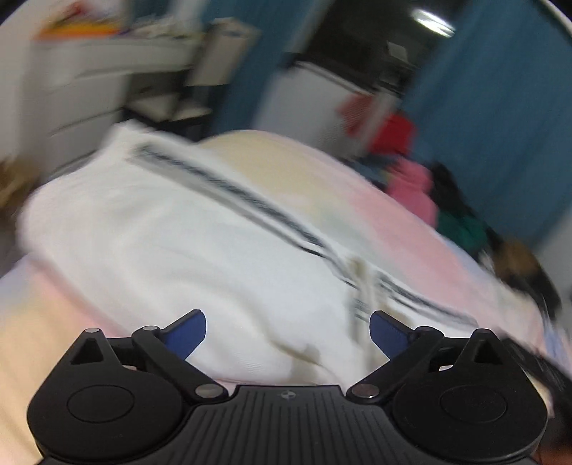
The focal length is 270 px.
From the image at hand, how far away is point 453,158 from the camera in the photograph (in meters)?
1.56

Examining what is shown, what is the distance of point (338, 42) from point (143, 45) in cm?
138.3

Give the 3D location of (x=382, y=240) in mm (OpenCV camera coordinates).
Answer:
(194, -19, 538)

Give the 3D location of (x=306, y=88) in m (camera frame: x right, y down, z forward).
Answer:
(0.115, -1.167, 1.693)

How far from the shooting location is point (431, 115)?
4.743ft

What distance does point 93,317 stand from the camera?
17.0 cm

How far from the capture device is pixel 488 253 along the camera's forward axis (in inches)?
62.42

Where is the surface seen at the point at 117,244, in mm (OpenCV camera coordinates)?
(-157, -4, 207)

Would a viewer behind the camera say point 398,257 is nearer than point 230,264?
No

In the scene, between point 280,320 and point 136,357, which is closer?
point 136,357

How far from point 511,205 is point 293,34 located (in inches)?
82.53

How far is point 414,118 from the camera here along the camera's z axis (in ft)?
4.88

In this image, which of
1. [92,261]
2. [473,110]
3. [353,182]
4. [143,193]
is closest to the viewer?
[92,261]

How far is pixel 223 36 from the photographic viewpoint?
0.97 m

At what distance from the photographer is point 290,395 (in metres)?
0.06

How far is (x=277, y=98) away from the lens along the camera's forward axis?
1779 mm

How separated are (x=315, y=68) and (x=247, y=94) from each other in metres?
0.54

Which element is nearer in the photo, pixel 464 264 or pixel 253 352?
pixel 253 352

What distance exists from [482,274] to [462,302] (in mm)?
307

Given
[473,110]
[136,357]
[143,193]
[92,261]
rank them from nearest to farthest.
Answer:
[136,357] < [92,261] < [143,193] < [473,110]

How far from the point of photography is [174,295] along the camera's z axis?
21.4 centimetres

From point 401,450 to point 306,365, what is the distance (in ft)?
0.71

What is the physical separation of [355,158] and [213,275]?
1.37 metres
